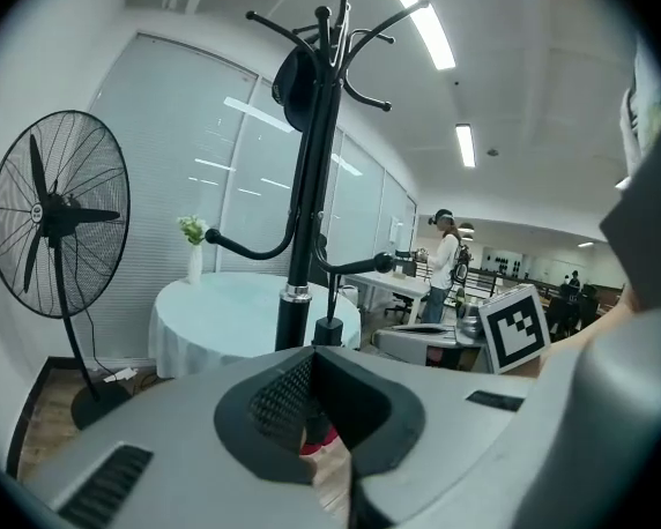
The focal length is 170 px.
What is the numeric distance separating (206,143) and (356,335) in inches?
57.08

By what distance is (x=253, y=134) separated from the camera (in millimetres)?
1062

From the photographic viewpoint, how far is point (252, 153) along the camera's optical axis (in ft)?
3.609

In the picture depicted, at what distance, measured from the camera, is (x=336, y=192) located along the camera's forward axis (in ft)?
6.246

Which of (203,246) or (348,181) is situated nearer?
(203,246)

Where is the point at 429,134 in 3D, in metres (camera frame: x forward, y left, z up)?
(2.442, -1.805, 2.283)

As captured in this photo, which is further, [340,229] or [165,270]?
[340,229]

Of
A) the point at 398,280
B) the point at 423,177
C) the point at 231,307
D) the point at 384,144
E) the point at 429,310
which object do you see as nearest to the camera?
the point at 231,307

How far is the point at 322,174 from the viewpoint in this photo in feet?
0.792

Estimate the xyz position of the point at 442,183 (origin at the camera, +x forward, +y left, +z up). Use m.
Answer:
(3.734, -2.819, 1.996)

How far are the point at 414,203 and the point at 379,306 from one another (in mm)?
2597

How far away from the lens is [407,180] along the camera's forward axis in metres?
3.393

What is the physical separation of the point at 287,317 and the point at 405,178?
154.74 inches

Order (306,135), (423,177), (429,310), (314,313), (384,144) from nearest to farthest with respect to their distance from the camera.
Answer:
(306,135)
(314,313)
(429,310)
(384,144)
(423,177)

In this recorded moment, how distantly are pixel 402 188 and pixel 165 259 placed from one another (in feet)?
12.524

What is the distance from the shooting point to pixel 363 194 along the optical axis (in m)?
2.297

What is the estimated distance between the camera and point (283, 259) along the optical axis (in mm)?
1533

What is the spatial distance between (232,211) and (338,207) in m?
1.201

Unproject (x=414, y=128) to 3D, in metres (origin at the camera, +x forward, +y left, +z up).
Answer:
(2.405, -1.500, 2.332)

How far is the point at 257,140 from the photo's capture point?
43.08 inches

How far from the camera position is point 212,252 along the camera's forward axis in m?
1.082

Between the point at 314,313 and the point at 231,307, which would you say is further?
the point at 314,313

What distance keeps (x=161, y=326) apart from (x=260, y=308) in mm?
393
